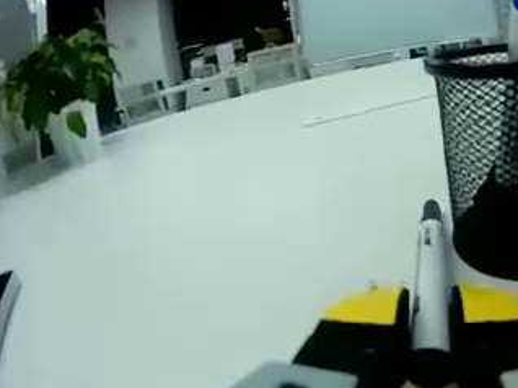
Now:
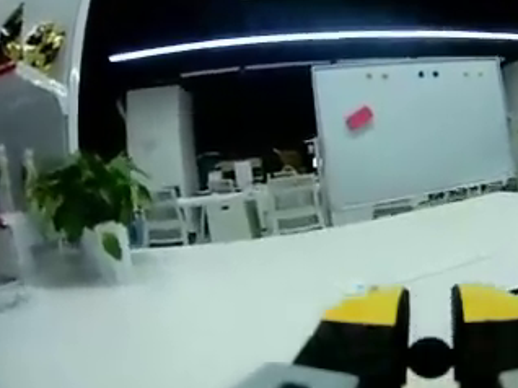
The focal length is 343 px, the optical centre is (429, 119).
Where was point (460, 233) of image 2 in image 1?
hidden
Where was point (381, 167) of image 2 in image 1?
[360, 20]
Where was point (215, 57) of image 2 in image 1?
out of view
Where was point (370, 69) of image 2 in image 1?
out of view
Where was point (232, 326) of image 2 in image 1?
[183, 170]
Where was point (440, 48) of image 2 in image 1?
out of view
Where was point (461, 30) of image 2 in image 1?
out of view
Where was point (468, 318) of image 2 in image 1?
on the gripper
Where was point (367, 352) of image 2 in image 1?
on the gripper
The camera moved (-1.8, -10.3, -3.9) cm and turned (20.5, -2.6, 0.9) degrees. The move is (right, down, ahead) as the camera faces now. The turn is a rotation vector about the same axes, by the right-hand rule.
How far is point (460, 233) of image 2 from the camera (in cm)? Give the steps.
Same point in image 1: hidden, so can't triangulate
Depth ≈ 78.6 cm
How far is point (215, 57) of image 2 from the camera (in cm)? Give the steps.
Same point in image 1: out of view, so can't triangulate
Depth ≈ 470.2 cm
